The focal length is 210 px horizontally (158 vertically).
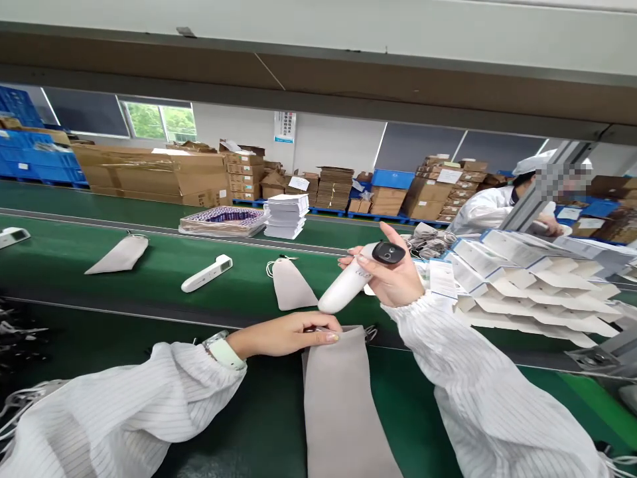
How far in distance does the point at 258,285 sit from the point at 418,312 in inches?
13.47

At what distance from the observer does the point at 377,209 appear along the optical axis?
10.840ft

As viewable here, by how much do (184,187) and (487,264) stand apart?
1.250 meters

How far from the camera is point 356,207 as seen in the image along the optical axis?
3.372 m

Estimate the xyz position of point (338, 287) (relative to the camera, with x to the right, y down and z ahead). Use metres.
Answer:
(0.026, 0.082, 0.264)

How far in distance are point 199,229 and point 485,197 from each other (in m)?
1.183

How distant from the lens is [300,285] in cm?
44.2

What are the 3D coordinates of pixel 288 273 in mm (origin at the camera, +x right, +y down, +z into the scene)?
(-68, 104, 473)

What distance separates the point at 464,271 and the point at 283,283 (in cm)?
43.0

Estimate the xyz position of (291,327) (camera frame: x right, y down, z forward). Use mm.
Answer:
(-32, 139, 243)

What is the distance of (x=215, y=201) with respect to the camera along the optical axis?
1.309m

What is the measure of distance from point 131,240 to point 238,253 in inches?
10.67

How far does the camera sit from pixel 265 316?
1.218 feet

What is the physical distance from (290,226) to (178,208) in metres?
0.802

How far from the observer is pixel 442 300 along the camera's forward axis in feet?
0.703

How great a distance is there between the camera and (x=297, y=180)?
10.150ft

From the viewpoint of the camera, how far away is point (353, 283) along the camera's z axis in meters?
0.257

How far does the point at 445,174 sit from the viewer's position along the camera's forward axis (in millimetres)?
2828
